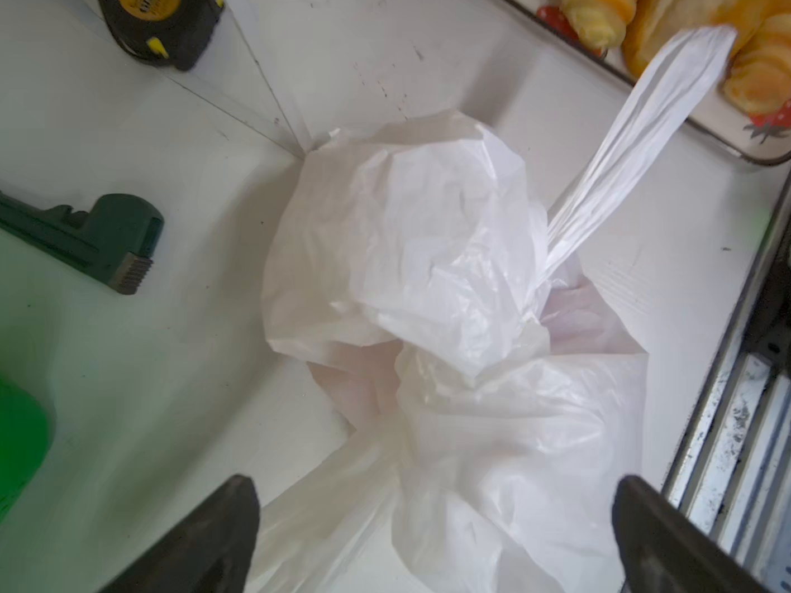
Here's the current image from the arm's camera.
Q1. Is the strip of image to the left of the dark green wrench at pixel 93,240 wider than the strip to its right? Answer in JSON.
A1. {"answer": "no"}

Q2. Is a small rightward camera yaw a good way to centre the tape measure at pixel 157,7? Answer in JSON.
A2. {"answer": "no"}

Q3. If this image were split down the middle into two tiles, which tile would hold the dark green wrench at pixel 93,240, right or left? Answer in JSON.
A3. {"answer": "left"}

